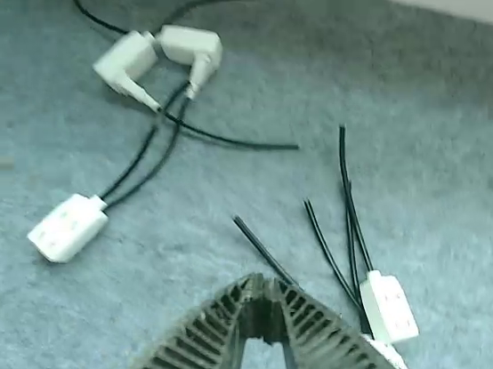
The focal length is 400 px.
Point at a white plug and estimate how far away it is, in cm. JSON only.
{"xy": [76, 221], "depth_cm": 30.5}
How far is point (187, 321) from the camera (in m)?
0.101
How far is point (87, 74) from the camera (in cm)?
36.9
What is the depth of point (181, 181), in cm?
34.8
